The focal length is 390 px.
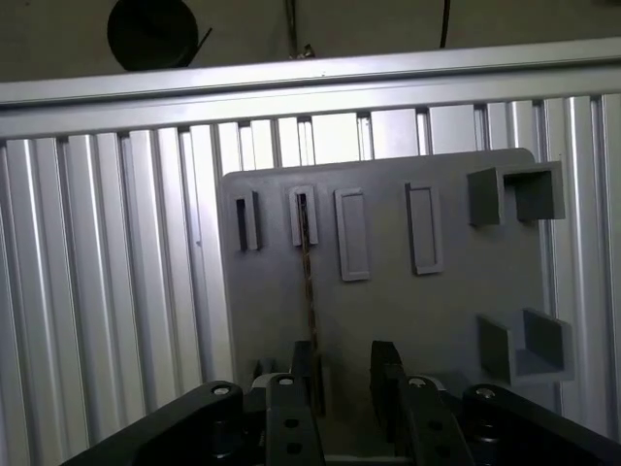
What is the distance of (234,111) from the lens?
9.90 inches

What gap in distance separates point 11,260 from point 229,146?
163mm

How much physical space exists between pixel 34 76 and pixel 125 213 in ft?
3.616

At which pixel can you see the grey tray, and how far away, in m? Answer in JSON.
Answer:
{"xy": [437, 312], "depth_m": 0.251}

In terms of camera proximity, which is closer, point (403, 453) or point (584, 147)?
point (403, 453)

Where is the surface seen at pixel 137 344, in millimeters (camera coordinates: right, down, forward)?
(-116, 72, 255)

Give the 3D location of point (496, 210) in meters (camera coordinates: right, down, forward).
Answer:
(0.104, -0.015, 0.215)

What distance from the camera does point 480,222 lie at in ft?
0.773

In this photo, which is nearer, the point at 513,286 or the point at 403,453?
the point at 403,453

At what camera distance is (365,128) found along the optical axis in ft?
0.842

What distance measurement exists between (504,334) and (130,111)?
0.889 feet

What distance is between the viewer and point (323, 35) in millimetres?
1036

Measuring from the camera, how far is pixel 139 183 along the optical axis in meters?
0.251

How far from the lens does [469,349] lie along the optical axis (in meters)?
0.253

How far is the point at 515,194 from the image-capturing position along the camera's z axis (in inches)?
9.85

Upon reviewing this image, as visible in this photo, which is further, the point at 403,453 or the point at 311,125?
the point at 311,125

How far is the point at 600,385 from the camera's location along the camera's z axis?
26.3 cm

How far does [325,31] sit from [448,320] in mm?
997
